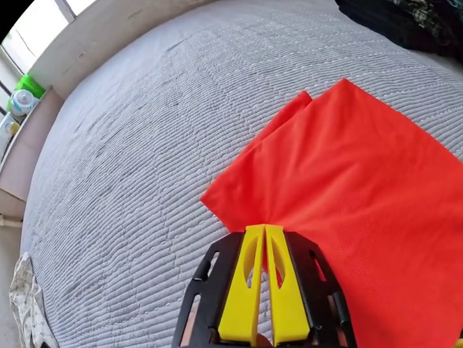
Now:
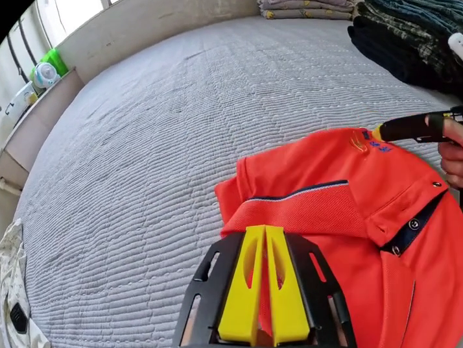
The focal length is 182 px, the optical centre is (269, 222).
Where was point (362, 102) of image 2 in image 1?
[370, 71]
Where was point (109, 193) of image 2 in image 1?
[118, 207]
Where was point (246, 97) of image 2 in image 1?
[248, 78]
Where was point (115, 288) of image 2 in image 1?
[151, 312]
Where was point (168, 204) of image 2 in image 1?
[192, 209]
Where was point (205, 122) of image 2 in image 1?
[209, 111]
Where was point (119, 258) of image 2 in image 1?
[148, 278]
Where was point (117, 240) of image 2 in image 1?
[141, 258]
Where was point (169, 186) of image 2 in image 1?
[188, 189]
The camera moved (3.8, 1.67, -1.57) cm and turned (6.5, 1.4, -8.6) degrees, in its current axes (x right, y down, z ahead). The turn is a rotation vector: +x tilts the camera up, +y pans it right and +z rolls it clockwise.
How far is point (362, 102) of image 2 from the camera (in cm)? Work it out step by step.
In image 1: (370, 71)
Lens distortion: too large to triangulate
Estimated depth ≈ 28.9 cm
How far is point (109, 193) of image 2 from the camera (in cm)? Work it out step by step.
In image 1: (118, 207)
Lens distortion: too large to triangulate
Estimated depth ≈ 23.7 cm
